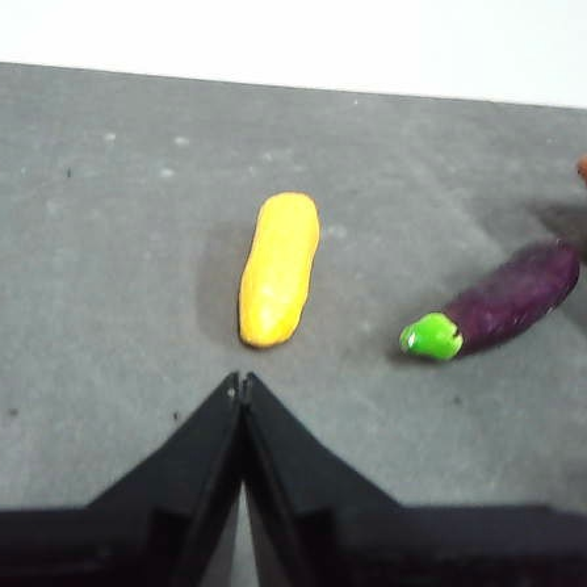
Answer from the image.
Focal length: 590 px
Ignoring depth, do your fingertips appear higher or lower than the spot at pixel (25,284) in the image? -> lower
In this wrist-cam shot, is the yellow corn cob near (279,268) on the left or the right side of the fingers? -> right
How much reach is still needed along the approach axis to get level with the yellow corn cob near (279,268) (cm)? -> approximately 19.5 cm
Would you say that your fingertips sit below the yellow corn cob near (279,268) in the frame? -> yes
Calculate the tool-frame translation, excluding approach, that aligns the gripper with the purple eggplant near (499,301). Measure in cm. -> right 14.6 cm; down 6.2 cm
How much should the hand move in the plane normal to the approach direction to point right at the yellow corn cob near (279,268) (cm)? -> right 2.1 cm; down 4.2 cm
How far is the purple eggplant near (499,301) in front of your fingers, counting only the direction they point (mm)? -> approximately 196 mm
